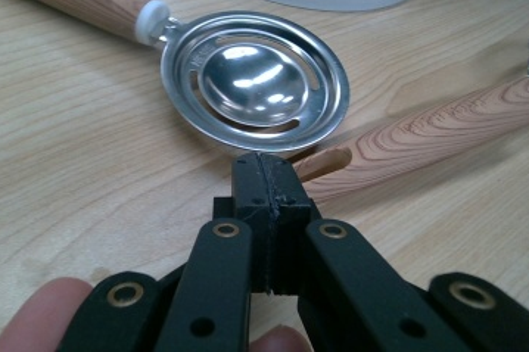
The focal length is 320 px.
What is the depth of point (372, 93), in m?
0.147
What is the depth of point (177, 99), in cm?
11.3
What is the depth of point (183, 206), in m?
0.108
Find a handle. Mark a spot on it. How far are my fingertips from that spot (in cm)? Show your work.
Where the fingertips would meet: pixel (255, 181), depth ~ 11.2 cm
Handle: pixel (433, 134), depth ~ 11.3 cm
Forward = object depth - fingertip depth = 11.3 - 11.2 = 0.1 cm
Right of the fingertips ~ 6.4 cm
Down from the fingertips ~ -1.6 cm
Distance = sqrt(forward**2 + right**2 + down**2) = sqrt(0.1**2 + 6.4**2 + (-1.6)**2) = 6.6 cm
